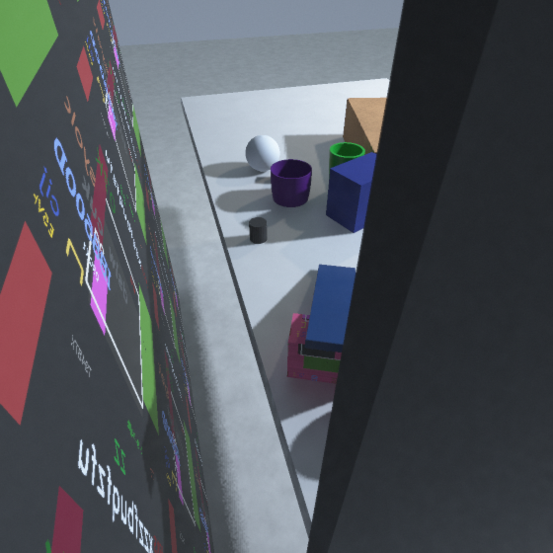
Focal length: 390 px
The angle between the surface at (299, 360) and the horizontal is 90 degrees.
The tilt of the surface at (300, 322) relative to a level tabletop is 0 degrees.
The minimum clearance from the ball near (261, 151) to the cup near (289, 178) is 5 cm.
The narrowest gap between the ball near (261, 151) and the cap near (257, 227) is 17 cm.
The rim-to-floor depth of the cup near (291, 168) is 5 cm.
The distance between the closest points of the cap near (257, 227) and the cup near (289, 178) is 8 cm.
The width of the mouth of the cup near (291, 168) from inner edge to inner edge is 6 cm.
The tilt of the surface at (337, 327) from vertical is 67 degrees.
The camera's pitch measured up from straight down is 48 degrees.
